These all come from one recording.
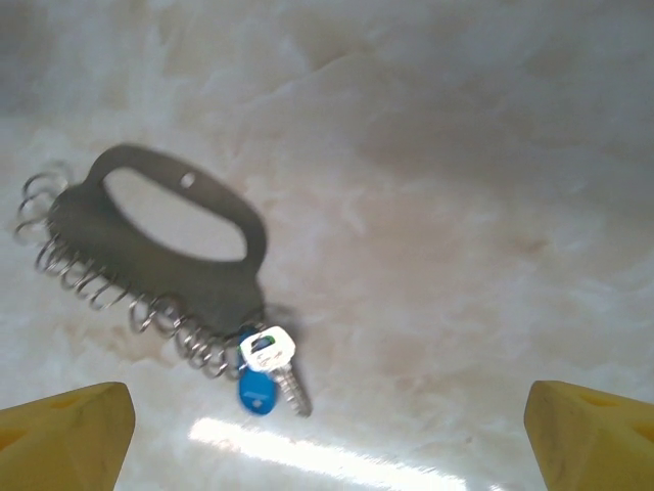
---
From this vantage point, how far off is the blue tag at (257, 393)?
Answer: 0.215 meters
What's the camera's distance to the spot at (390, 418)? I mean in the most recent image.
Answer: 0.204 meters
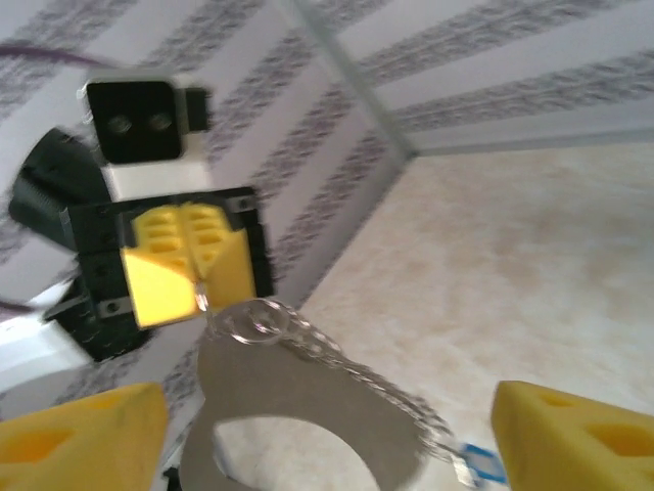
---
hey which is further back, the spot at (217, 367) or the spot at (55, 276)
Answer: the spot at (55, 276)
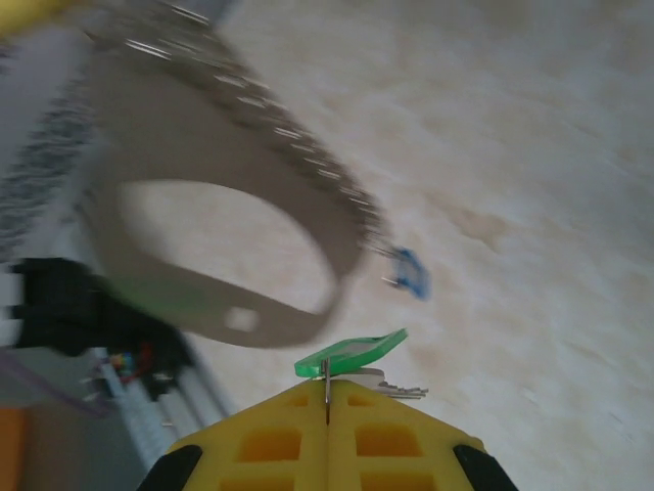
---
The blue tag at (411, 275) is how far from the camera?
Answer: 0.346 meters
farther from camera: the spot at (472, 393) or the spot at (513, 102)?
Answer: the spot at (513, 102)
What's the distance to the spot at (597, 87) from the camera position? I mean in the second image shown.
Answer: 0.564 meters
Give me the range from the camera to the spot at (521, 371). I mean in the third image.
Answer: 0.285 meters
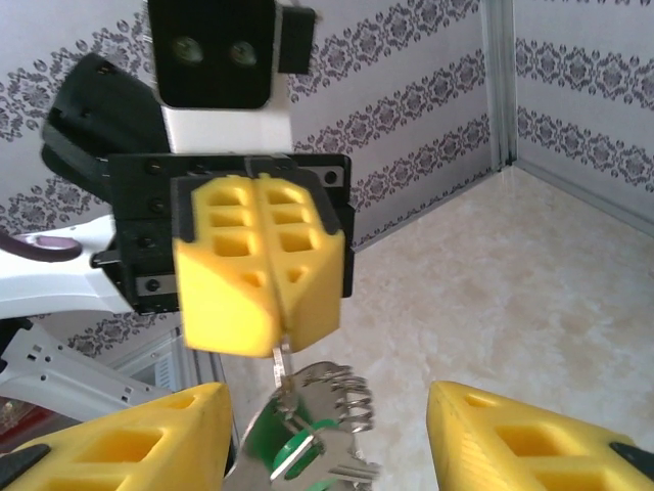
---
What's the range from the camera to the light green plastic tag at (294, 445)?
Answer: 0.099 meters
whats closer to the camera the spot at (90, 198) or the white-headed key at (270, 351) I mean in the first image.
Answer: the white-headed key at (270, 351)
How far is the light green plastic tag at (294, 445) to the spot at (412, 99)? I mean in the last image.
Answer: 0.759 meters
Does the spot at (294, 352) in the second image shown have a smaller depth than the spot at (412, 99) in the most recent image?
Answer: yes
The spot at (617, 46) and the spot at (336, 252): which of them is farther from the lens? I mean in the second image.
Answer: the spot at (336, 252)
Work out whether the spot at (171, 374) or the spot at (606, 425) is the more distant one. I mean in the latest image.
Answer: the spot at (171, 374)
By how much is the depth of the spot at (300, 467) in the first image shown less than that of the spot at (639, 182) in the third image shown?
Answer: 0.065 meters
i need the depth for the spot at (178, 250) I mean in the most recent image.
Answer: 0.113 meters
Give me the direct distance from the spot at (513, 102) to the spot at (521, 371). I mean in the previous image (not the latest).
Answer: 0.222 meters
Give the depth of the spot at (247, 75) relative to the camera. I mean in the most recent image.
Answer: 0.149 meters
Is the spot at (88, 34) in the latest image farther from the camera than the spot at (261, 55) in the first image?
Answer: yes
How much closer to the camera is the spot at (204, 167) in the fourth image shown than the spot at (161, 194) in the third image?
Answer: 0.403 meters
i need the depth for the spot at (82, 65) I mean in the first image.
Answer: 0.247 meters
